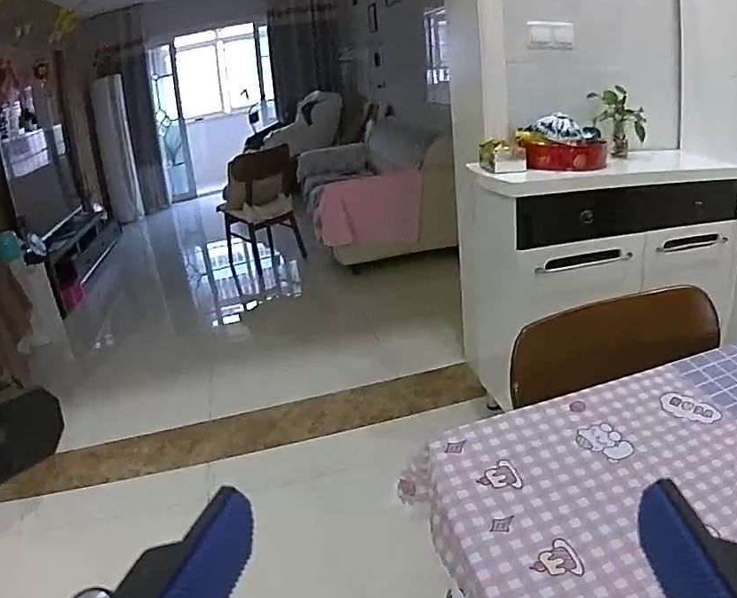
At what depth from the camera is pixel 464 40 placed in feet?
5.325

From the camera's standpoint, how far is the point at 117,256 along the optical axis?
4.632m

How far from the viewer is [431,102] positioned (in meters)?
3.777

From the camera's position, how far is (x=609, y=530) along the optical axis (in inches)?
20.25

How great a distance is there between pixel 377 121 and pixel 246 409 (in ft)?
10.580

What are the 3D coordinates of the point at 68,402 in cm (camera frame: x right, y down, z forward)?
(-148.5, 46.5, 236.0)

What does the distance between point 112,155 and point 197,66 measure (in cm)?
143.2

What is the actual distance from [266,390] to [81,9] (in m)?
5.211

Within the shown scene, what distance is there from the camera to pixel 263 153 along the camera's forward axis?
349.3cm

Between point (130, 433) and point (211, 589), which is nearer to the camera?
point (211, 589)

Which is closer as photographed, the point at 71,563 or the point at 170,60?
the point at 71,563

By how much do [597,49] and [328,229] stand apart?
6.283 feet

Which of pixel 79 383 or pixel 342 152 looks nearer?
pixel 79 383

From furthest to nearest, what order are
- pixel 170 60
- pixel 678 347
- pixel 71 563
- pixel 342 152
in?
1. pixel 170 60
2. pixel 342 152
3. pixel 71 563
4. pixel 678 347

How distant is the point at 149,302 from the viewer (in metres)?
3.425

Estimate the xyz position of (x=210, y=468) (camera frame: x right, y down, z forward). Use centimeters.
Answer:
(-56.8, 58.2, 180.7)

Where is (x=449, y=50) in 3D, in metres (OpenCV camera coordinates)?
(0.257, -0.871, 1.751)

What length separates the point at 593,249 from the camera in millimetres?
1485

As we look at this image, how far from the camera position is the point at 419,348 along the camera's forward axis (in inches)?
95.95

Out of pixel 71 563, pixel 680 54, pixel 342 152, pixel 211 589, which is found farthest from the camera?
pixel 342 152

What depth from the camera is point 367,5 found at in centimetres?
481.0

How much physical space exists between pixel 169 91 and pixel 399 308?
15.578ft

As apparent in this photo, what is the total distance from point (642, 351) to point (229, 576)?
0.874 meters
